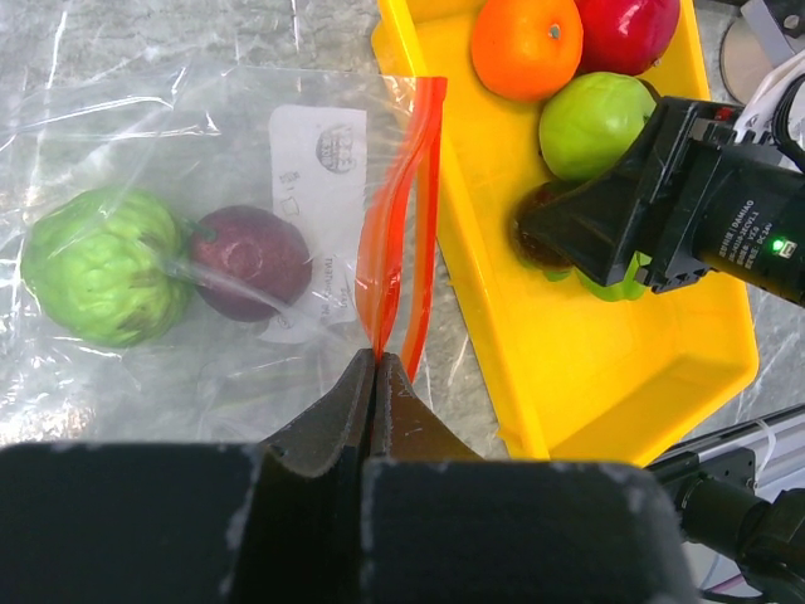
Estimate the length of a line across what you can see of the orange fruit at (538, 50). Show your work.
Real size: about 7.3 cm
Edge pixels: (472, 50), (581, 50)
Size in pixels = 581 - 472 = 109 px
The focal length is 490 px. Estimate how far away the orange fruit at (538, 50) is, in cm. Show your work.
Distance = focal length * real size / size in pixels = 490 * 7.3 / 109 = 32.8 cm
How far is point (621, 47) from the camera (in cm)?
33.7
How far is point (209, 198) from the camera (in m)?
0.288
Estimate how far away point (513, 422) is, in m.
0.341
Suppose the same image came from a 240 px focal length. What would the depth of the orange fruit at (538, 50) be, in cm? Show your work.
Distance = focal length * real size / size in pixels = 240 * 7.3 / 109 = 16.1 cm
